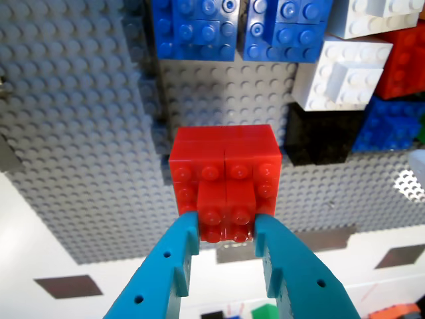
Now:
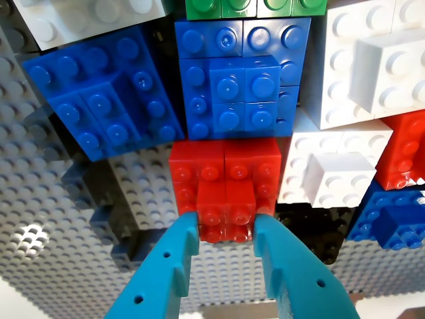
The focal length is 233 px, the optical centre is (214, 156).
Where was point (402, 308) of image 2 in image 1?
[387, 246]
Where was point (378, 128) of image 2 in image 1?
[382, 42]
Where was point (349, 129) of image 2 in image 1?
[363, 41]
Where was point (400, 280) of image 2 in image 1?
[385, 214]
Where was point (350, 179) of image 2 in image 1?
[365, 77]
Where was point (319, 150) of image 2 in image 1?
[341, 58]
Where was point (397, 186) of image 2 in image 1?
[393, 95]
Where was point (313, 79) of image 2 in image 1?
[339, 0]
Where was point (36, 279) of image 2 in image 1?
[72, 212]
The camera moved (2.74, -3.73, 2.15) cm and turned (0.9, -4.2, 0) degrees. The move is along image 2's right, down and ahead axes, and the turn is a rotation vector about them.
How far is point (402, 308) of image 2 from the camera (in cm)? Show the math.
Same point in image 1: (387, 246)
Lens distortion: small
With the camera's turn undone = (387, 246) rotated by (-0.9, 4.2, 0) degrees = (416, 256)
Parallax in y = 256 - 308 = -52 px
Pixels from centre = 256 - 156 = 100 px
Depth = (focal length × move down - pixels from centre × move ahead) / parallax = (233 × (-3.73) - 100 × 2.15) / (-52) = (-869.09 - 215) / (-52) = -1084.09 / (-52) = 20.8 cm
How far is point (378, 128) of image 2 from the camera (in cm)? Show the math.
Same point in image 1: (382, 42)
Lens distortion: small
With the camera's turn undone = (382, 42) rotated by (-0.9, 4.2, 0) degrees = (408, 40)
Parallax in y = 40 - 128 = -88 px
Pixels from centre = 40 - 156 = -116 px
Depth = (focal length × move down - pixels from centre × move ahead) / parallax = (233 × (-3.73) - (-116) × 2.15) / (-88) = (-869.09 - (-249.4)) / (-88) = -619.69 / (-88) = 7.0 cm
